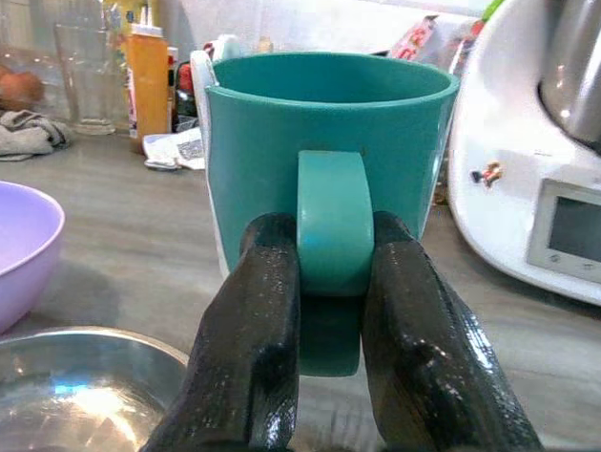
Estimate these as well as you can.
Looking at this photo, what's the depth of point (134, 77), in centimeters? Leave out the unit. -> 50.8
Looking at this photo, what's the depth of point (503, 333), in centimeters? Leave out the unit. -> 29.1
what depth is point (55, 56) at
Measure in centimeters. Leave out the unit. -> 62.5
